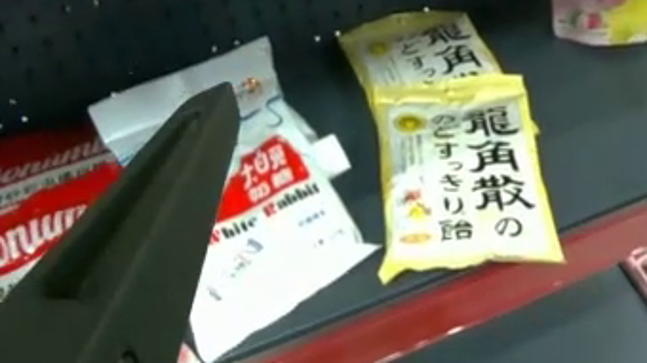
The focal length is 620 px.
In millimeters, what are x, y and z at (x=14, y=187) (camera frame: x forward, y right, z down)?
(542, -238, 3)

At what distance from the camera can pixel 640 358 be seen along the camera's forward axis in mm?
798

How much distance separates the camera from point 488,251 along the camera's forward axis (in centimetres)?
43.8

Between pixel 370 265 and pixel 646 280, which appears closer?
pixel 370 265

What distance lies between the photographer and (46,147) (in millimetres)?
590

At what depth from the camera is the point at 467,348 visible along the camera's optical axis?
849mm

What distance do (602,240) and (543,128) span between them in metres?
0.116

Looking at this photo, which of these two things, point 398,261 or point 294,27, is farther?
point 294,27

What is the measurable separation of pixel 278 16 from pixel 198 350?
1.042 ft

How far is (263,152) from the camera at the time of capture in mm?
493

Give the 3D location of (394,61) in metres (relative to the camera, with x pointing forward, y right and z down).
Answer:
(0.584, 0.069, -0.114)

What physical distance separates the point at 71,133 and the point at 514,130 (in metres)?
0.393

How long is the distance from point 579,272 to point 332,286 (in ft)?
0.653

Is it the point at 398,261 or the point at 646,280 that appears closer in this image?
the point at 398,261

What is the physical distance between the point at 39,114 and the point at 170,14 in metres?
0.151

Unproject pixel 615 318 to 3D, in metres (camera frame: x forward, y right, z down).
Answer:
(0.836, 0.413, 0.196)

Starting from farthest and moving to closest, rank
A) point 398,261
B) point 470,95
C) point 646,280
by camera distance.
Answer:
1. point 646,280
2. point 470,95
3. point 398,261

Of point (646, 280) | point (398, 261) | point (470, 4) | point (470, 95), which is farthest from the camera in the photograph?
point (646, 280)

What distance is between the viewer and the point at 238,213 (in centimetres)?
47.7

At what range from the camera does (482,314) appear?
0.475 m

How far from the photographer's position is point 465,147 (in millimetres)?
499

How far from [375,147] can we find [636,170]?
8.83 inches

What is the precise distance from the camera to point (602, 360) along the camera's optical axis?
2.646 ft
